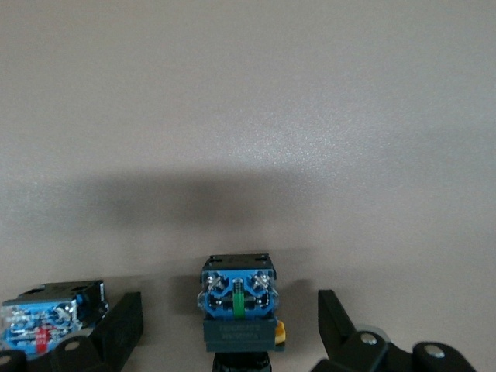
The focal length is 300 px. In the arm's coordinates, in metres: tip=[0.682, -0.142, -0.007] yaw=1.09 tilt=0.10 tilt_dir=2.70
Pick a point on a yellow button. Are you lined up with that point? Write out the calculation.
Yellow button: at (280, 333)
Spot straight below the gripper: (230, 296)
Error right in the image ≈ 0.025 m
Error up in the image ≈ -0.012 m
Image right, in the arm's axes = (cos(yaw), sin(yaw)) = (cos(1.09), sin(1.09)) = (0.462, 0.887)
Image up, in the arm's axes = (-sin(yaw), cos(yaw)) = (-0.887, 0.462)
Move = error right × image right + error up × image up = 0.025 × (0.462, 0.887) + (-0.012) × (-0.887, 0.462) = (0.022, 0.017) m
Target = tip + move = (0.682, -0.142) + (0.022, 0.017) = (0.704, -0.125) m
Length of the move = √(0.022² + 0.017²) = 0.028 m
Lined up (within 0.02 m)? 0.028 ≥ 0.02, so no
